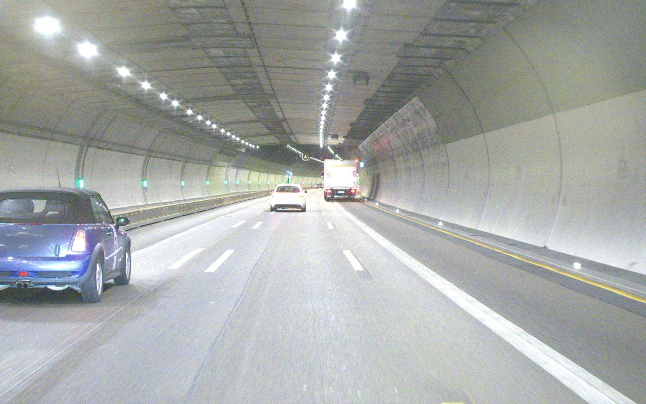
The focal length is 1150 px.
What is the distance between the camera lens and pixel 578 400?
26.7 ft

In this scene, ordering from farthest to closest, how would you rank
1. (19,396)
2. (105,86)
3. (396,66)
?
(105,86), (396,66), (19,396)

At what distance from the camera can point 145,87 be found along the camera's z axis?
43.6 m

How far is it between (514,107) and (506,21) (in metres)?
5.87

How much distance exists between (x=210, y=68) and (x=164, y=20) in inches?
469

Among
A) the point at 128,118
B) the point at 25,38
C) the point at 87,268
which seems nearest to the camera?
the point at 87,268

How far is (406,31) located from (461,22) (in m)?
2.54

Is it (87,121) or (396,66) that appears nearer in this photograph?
(396,66)

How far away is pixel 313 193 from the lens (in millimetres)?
58101

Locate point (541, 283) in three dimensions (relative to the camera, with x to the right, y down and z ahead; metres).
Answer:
(3.33, 1.29, 17.43)

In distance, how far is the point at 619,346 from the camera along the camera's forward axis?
35.5ft

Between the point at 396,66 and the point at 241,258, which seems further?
the point at 396,66

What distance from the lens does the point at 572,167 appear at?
25.2 meters

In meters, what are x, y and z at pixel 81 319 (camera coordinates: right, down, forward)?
(-2.62, 1.32, 12.63)

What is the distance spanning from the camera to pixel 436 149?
52.3 meters

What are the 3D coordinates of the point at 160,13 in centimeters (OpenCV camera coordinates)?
(-359, -411, 2588)

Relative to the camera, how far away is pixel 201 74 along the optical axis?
40769mm

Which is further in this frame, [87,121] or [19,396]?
[87,121]

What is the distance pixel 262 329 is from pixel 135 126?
4872 cm

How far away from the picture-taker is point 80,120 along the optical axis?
46919mm

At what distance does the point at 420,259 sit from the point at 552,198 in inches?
230

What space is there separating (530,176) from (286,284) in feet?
47.6

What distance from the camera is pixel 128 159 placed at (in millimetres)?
61680
